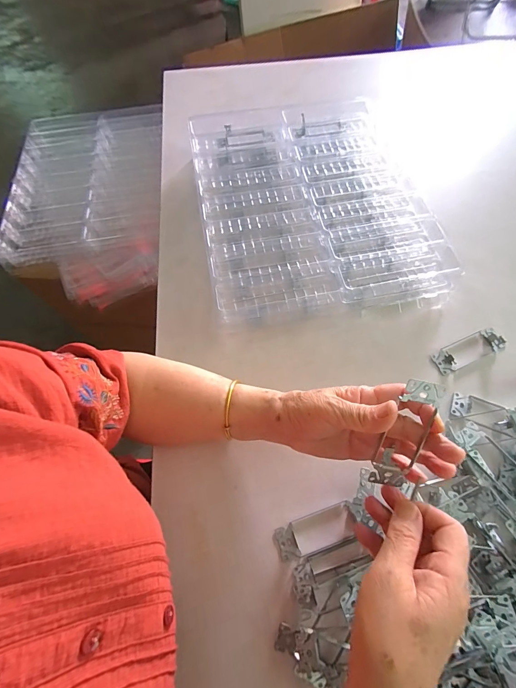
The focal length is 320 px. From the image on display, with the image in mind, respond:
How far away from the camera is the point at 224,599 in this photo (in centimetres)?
32.8

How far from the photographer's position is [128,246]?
663 mm

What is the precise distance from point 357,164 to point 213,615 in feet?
2.194

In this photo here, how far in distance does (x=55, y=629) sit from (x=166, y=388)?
0.674 ft

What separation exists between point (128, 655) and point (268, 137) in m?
0.705

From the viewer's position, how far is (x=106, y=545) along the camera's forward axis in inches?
8.93

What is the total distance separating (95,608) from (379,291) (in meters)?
0.435

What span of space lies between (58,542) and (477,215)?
0.686 meters

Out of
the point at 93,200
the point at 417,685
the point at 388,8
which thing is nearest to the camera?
the point at 417,685

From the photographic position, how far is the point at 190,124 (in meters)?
0.573

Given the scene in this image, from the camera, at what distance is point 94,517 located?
0.230 meters

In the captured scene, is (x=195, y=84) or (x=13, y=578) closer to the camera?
(x=13, y=578)

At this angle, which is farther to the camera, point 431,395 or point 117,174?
point 117,174

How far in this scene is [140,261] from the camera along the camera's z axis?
27.60 inches

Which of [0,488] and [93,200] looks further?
[93,200]

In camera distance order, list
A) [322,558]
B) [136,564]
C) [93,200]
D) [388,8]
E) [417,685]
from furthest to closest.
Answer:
[388,8] → [93,200] → [322,558] → [136,564] → [417,685]

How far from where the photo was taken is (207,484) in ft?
1.231

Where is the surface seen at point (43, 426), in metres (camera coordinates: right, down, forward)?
(-0.152, 0.061, 0.242)

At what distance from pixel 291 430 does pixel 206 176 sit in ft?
1.494

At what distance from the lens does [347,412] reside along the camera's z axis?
27.0cm

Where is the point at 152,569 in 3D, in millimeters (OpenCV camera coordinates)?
(-80, 176, 249)

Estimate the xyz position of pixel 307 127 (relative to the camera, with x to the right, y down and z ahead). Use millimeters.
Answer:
(95, -395, 592)

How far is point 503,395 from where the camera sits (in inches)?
15.05
